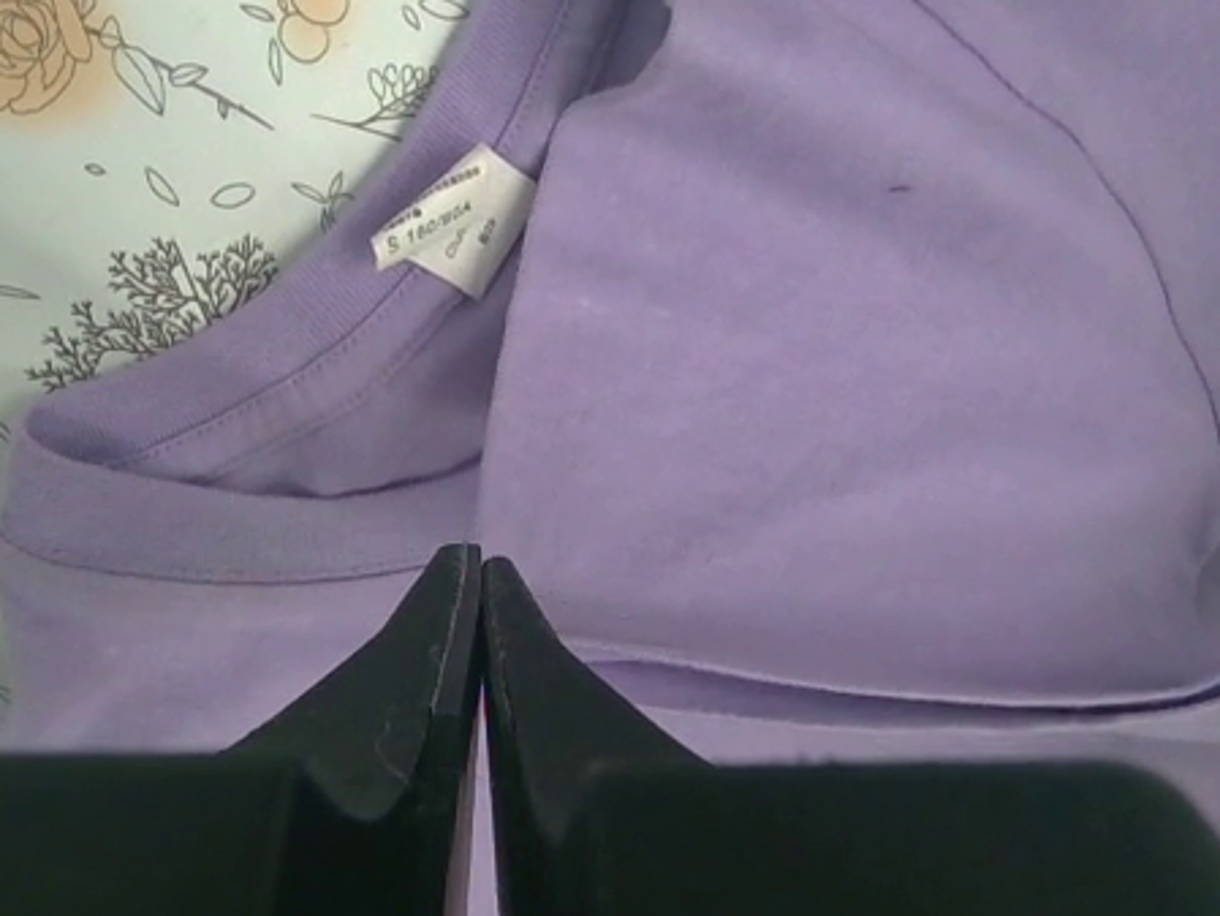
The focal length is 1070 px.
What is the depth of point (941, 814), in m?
0.031
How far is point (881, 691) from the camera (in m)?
0.255
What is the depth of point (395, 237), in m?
0.182
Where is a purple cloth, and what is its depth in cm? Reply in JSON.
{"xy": [906, 406], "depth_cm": 23.3}
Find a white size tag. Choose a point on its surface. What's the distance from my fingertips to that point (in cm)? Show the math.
Where the fingertips would meet: at (474, 573), depth ≈ 14.9 cm
White size tag: at (460, 232), depth ≈ 19.3 cm
Forward = object depth - fingertip depth = 19.3 - 14.9 = 4.4 cm
Right of the fingertips ≈ -0.3 cm
Down from the fingertips ≈ -5.6 cm
Distance = √(forward² + right² + down²) = √(4.4² + (-0.3)² + (-5.6)²) = 7.1 cm
